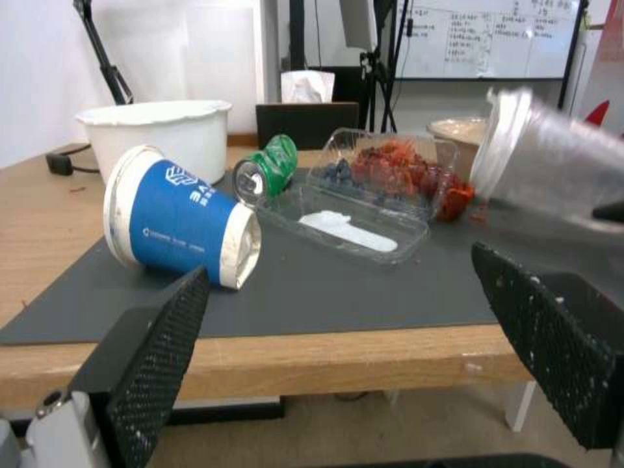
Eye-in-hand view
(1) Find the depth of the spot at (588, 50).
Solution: The depth is 2.488 metres.
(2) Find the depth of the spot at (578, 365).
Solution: The depth is 0.072 metres.
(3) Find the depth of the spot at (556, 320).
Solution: The depth is 0.078 metres.
